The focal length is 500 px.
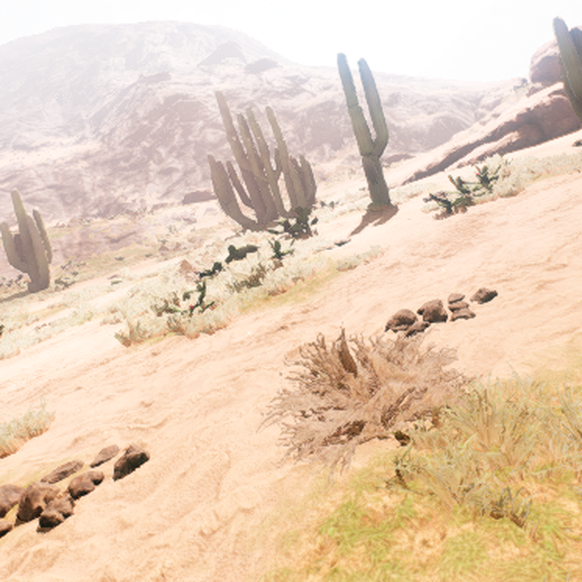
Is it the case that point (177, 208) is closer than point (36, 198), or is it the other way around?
point (177, 208)

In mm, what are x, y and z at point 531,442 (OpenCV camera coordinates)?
(721, 437, 1557)

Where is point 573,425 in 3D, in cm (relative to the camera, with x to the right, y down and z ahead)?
(89, 41, 162)

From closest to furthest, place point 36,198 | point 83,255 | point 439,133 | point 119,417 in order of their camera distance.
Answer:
1. point 119,417
2. point 83,255
3. point 439,133
4. point 36,198

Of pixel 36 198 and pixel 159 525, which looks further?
pixel 36 198

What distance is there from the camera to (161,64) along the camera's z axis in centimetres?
7554

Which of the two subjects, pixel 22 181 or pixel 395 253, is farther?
pixel 22 181

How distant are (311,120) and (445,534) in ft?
167

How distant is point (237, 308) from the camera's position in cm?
537

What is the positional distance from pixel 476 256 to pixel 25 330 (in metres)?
10.0

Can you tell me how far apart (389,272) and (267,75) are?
2461 inches

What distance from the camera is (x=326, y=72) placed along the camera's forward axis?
69.7 m

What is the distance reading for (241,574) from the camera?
5.47ft

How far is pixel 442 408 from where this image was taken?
1.85 metres

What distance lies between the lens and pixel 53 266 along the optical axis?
26552 mm

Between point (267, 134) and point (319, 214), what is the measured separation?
38.0 metres

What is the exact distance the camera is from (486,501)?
1453 millimetres

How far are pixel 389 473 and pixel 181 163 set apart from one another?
51.4 m

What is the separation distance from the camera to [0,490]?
2.67m

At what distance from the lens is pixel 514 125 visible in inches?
572

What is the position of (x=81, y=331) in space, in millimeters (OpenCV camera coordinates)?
(-3228, 553, 8038)

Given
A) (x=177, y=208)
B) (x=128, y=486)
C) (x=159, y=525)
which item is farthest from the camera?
(x=177, y=208)

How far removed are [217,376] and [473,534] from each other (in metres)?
2.34
